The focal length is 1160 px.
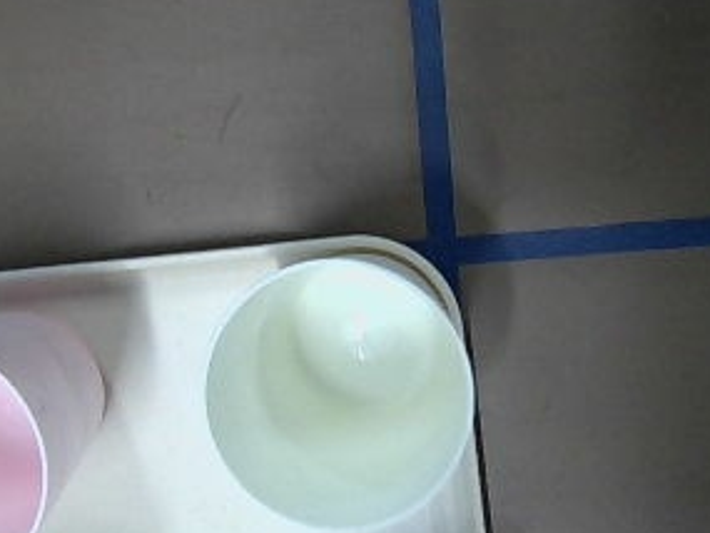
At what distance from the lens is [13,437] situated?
0.41 m

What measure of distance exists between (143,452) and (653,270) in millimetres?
190

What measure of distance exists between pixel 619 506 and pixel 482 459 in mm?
52

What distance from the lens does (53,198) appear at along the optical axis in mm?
408

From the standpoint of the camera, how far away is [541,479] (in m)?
0.41

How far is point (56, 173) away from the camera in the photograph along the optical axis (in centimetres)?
40.7

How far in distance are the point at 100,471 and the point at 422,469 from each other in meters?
0.13

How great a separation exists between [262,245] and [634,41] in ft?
0.47

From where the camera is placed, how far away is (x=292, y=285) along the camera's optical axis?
397mm

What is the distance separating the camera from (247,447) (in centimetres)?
34.7

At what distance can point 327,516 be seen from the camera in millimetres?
337

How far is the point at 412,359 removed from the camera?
15.83 inches

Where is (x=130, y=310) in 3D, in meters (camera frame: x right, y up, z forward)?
(-0.077, -0.015, 0.410)

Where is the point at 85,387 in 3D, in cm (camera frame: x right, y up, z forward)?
(-8.7, -3.9, 38.8)

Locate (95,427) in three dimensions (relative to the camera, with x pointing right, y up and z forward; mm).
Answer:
(-87, -54, 404)

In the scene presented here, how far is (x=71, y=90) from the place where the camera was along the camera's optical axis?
402mm

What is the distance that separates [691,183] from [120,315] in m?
0.20

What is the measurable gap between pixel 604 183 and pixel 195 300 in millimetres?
147
